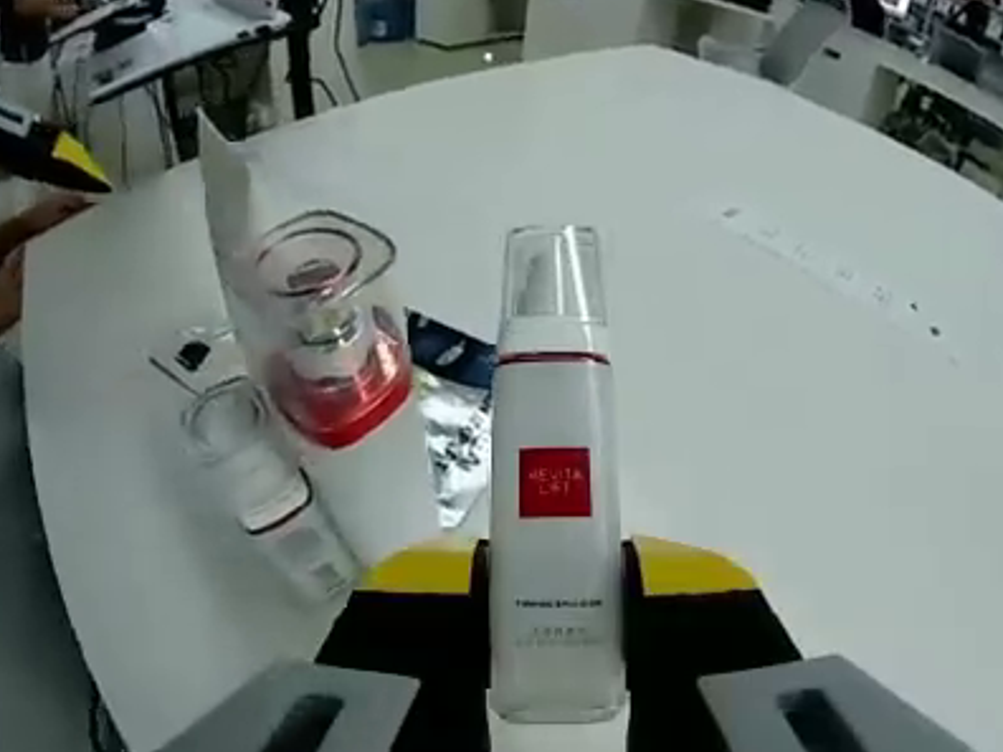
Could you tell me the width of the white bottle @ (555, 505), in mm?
Roughly 26 millimeters.
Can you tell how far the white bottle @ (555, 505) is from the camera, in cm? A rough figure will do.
Roughly 11 centimeters.
